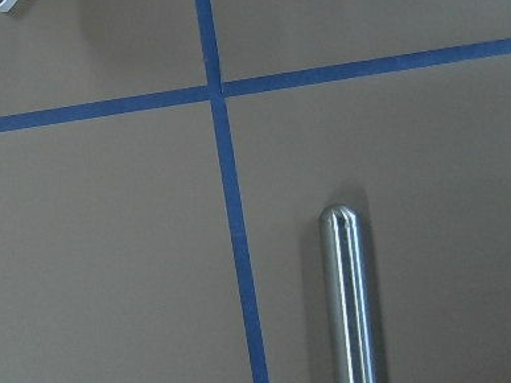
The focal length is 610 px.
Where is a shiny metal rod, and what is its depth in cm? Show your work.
Location: (353, 338)
Opposite edges: (331, 336), (373, 331)
Size in the image = √((373 − 331)² + (336 − 331)²) = 42 px
Actual size ≈ 2.5 cm
Depth = focal length × actual size / size in the image = 610 × 2.5 / 42 = 36.3 cm
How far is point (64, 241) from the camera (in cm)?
39.4
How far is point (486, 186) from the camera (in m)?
0.385
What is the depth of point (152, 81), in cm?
39.4
